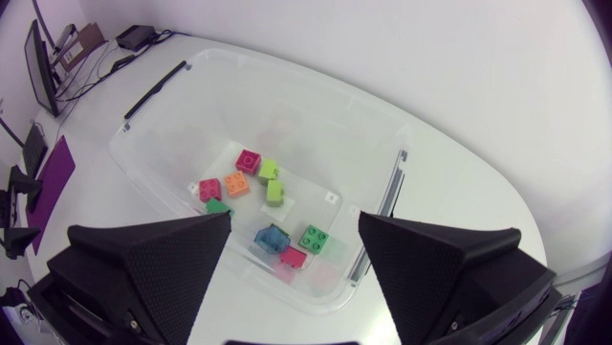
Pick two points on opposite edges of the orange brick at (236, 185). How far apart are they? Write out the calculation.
Physical size ≈ 3.6 cm
Edges: (231, 173), (240, 195)
Apparent size = √((240 − 231)² + (195 − 173)²) = 24 px
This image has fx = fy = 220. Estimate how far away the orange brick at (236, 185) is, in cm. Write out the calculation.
Distance from the camera = focal length × physical size / apparent size = 220 × 3.6 / 24 = 33.0 cm
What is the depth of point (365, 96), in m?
0.458
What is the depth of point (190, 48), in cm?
56.6
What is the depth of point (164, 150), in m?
0.259
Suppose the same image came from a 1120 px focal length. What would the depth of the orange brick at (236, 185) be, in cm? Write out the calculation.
Distance from the camera = focal length × physical size / apparent size = 1120 × 3.6 / 24 = 168.0 cm
